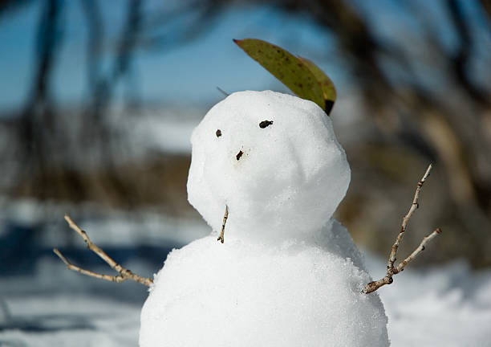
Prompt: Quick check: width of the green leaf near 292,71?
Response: Around 0.9 inches

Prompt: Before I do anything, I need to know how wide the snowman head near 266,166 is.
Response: Around 4.0 inches

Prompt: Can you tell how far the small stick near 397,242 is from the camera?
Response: Around 17.6 inches

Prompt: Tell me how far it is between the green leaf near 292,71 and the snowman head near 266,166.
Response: Around 4.4 inches

